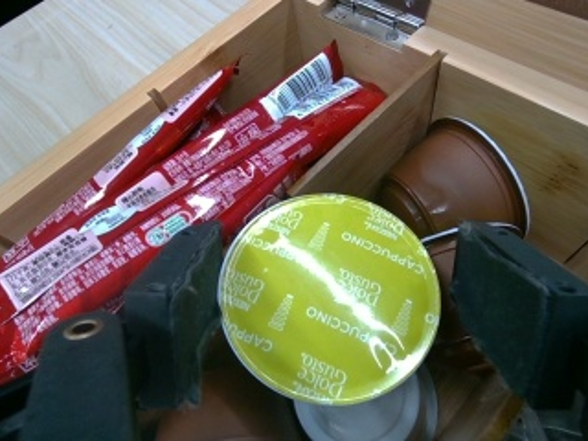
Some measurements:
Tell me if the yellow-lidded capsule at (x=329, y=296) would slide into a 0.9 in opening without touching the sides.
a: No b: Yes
a: No
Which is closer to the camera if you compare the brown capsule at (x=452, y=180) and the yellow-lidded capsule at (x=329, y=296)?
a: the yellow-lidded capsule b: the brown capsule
a: the yellow-lidded capsule
